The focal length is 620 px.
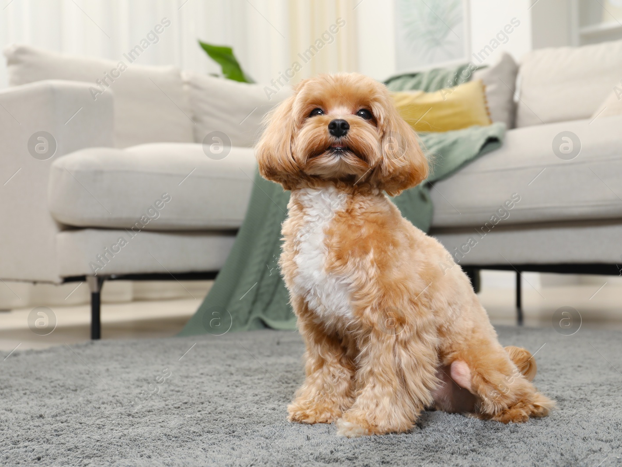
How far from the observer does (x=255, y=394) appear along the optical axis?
1.25m

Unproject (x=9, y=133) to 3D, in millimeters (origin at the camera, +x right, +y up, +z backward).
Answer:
(-1023, 338, -2081)

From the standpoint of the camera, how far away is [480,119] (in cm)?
274

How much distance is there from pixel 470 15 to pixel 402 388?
4007mm

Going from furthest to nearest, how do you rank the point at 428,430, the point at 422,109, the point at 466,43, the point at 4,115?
1. the point at 466,43
2. the point at 422,109
3. the point at 4,115
4. the point at 428,430

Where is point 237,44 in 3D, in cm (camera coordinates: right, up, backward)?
(-52, 133, -434)

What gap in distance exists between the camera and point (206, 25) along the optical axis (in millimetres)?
4122

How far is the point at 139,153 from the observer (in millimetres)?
2029

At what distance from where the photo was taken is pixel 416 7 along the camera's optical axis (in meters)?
4.66

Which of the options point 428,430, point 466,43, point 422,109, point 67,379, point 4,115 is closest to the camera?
point 428,430

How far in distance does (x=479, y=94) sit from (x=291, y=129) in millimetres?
1977

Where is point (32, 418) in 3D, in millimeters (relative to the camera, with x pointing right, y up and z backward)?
(-485, -322, -1067)

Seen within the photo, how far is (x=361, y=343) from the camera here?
105 centimetres

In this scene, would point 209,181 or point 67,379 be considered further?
point 209,181

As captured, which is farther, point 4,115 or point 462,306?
point 4,115

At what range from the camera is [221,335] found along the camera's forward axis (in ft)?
6.87

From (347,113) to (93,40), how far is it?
2.98m

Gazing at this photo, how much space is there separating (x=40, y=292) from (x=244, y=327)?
1.66 meters

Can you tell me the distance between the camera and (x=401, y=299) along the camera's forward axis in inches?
39.3

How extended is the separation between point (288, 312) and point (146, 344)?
0.59 metres

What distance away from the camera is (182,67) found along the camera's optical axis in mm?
3999

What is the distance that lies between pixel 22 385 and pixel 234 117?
6.34 feet

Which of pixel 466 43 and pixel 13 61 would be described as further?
pixel 466 43
